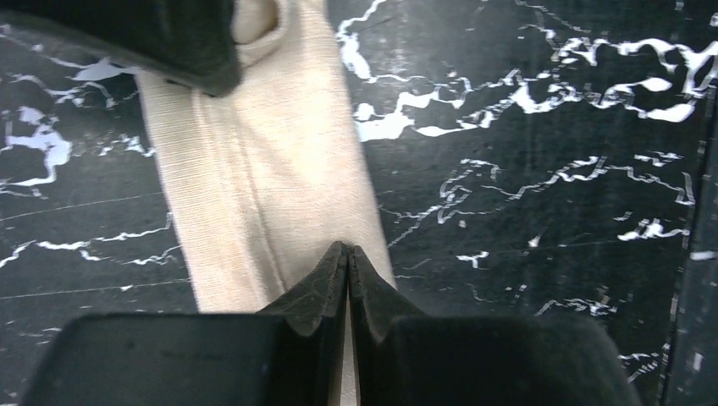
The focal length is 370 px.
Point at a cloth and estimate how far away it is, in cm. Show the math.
Pixel: (265, 178)
Endpoints: (162, 180), (355, 132)
Size in the image = √((355 − 162)² + (180 − 132)²) = 199 px
Physical size ≈ 8.0 cm
Depth = focal length × physical size ÷ size in the image = 370 × 8.0 ÷ 199 = 14.9 cm
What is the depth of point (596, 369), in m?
0.030
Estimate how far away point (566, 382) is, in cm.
3.0
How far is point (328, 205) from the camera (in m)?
0.152
